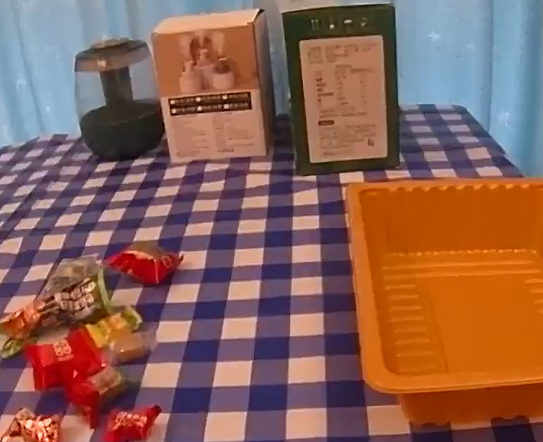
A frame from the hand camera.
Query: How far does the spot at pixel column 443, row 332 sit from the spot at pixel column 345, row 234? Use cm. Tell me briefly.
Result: Roughly 17.4 cm in a straight line.
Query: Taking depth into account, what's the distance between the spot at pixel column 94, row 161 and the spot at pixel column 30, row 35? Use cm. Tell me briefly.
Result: It's about 47.4 cm.
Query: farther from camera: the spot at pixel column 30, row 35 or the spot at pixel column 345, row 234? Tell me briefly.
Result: The spot at pixel column 30, row 35 is farther.
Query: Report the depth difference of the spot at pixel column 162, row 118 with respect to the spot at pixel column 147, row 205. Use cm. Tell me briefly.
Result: Roughly 16.5 cm.
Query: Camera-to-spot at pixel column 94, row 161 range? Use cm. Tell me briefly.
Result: Roughly 87.3 cm.
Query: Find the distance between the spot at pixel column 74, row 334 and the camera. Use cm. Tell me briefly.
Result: Maybe 47.2 cm.
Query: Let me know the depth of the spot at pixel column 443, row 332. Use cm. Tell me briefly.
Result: I'd estimate 46.7 cm.
